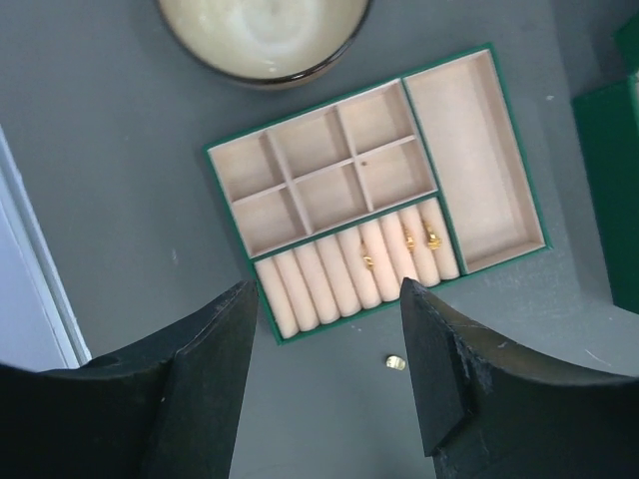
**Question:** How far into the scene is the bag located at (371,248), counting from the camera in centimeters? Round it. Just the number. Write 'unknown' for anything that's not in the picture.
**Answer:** unknown

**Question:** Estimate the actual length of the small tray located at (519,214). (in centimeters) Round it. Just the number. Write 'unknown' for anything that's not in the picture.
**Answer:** 21

